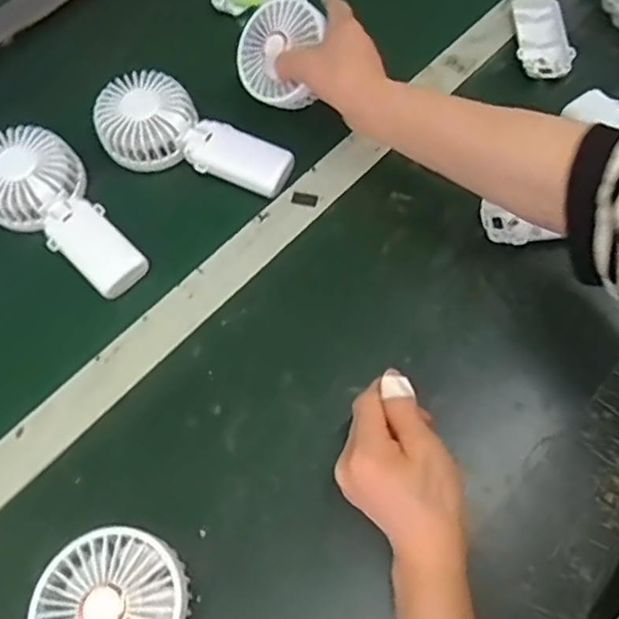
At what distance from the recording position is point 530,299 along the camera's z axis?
46.9 cm

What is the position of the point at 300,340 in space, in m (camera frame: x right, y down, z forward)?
(-0.005, 0.023, 0.484)

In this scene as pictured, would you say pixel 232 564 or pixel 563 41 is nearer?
pixel 232 564

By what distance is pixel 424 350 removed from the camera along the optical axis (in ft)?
1.547

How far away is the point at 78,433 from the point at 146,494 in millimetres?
71

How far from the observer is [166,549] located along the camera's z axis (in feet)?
1.289

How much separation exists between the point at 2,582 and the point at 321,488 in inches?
8.53

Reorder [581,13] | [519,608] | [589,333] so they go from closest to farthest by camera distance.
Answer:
[519,608], [589,333], [581,13]

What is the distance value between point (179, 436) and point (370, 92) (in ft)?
0.932

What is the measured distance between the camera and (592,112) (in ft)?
1.736

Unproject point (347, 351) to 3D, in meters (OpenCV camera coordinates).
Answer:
(0.030, 0.031, 0.479)

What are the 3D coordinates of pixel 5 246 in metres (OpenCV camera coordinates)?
(-0.319, -0.069, 0.694)

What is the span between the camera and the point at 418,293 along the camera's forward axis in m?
0.488

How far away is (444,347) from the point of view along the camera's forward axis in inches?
18.49

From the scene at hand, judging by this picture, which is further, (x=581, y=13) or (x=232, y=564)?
(x=581, y=13)

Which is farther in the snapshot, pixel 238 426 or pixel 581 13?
pixel 581 13

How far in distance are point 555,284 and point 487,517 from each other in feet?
0.596

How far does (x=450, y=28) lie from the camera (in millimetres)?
1191

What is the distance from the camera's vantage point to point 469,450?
1.416 feet

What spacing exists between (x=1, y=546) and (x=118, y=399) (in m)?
0.118

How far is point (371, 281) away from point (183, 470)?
197mm

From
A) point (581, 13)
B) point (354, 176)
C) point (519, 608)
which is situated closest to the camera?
point (519, 608)

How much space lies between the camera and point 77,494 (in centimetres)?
45.3
